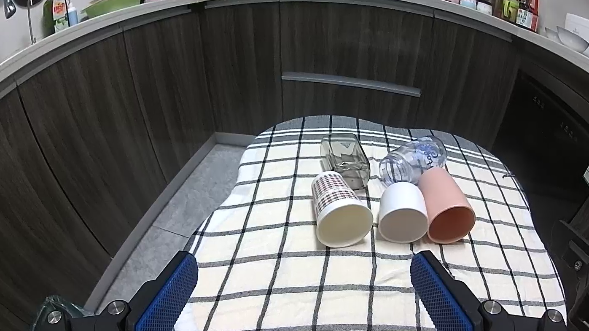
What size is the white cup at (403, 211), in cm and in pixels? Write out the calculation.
Real size ≈ 8.4 cm
Opposite edges: (403, 181), (403, 243)
Size in the image = 243 − 181 = 62 px
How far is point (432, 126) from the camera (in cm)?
103.1
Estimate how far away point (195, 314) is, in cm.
25.4
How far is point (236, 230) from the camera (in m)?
0.353
